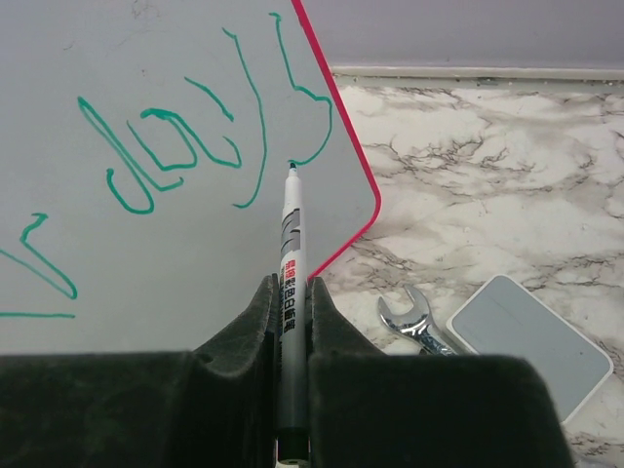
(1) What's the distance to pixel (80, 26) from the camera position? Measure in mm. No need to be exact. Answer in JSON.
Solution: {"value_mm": 181}
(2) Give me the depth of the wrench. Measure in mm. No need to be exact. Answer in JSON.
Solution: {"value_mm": 324}
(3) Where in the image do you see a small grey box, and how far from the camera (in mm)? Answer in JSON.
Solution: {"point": [531, 341], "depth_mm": 287}
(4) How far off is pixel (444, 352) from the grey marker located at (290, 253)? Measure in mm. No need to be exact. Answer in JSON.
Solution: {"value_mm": 218}
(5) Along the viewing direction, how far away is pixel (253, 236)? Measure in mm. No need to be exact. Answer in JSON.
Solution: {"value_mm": 288}
